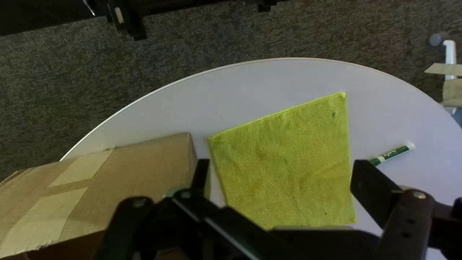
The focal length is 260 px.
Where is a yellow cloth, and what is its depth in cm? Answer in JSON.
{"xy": [281, 154], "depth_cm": 60.0}
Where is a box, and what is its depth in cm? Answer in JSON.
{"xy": [61, 196], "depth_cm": 38.5}
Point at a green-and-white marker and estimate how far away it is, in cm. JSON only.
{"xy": [400, 151], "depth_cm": 63.9}
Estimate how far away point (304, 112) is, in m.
0.569
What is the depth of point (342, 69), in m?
0.552
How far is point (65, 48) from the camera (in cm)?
114.3
